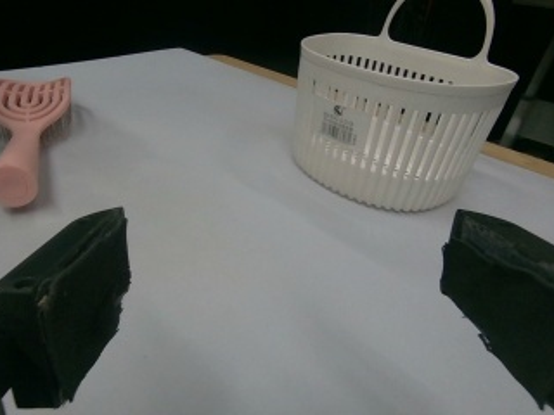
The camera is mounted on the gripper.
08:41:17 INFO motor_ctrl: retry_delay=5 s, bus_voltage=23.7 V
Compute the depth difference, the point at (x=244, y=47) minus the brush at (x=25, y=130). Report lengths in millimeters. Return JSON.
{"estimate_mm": 1295}
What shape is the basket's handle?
The handle is a tall, narrow arch.
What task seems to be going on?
A gripper seems to be set up to handle the items on the table, perhaps to put the hairbrush in the basket.
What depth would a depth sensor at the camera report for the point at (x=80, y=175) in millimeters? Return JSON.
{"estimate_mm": 294}
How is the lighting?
The lighting is rather dim, with a very dark background.
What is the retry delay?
5 s
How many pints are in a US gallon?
There are eight US pints in a US gallon.
